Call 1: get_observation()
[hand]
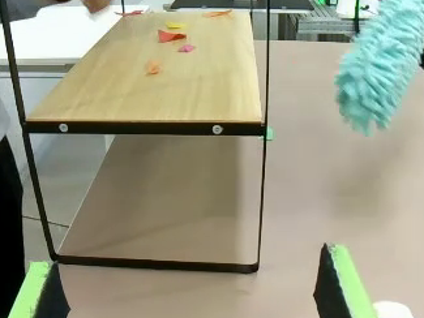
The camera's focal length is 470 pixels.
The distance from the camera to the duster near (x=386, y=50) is 475 millimetres.
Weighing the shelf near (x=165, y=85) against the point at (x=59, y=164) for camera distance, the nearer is the shelf near (x=165, y=85).
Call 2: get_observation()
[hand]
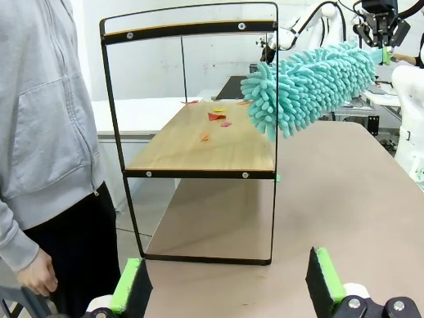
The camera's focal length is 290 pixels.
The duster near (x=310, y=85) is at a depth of 372 millimetres.
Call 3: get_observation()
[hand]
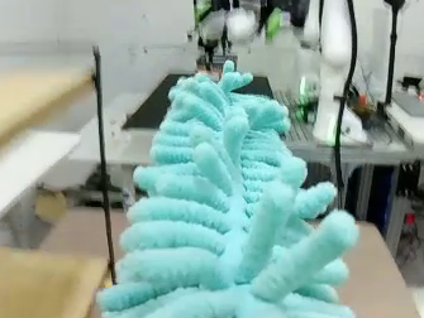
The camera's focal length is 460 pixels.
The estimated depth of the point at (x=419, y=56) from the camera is 3033 millimetres.
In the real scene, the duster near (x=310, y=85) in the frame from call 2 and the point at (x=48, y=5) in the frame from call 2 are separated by 549 millimetres, point to point.
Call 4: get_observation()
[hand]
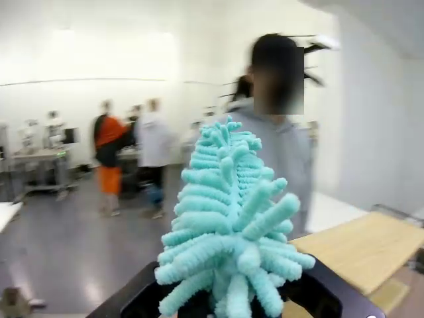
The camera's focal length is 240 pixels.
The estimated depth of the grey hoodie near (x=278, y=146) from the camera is 696 millimetres.
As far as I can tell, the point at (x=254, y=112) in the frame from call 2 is 367 millimetres from the camera.
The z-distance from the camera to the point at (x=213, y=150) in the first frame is 654 millimetres.
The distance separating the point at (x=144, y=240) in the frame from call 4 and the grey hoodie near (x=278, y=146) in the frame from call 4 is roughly 2781 millimetres.
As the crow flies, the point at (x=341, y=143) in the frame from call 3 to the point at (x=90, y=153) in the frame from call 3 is 922 millimetres.
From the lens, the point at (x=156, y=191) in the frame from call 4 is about 3531 millimetres away.
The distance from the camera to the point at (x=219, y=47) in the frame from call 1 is 530 millimetres.
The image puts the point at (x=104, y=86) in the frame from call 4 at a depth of 5763 millimetres.
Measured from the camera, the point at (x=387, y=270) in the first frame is 441 millimetres away.
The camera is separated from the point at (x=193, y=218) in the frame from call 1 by 522 millimetres.
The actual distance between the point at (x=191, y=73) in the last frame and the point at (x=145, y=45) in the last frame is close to 1609 millimetres.
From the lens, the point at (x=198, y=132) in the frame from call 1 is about 372 millimetres away.
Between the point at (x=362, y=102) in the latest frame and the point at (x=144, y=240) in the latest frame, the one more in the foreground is the point at (x=362, y=102) in the latest frame.
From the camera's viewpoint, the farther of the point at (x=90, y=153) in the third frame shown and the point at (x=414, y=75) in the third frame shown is the point at (x=414, y=75) in the third frame shown.
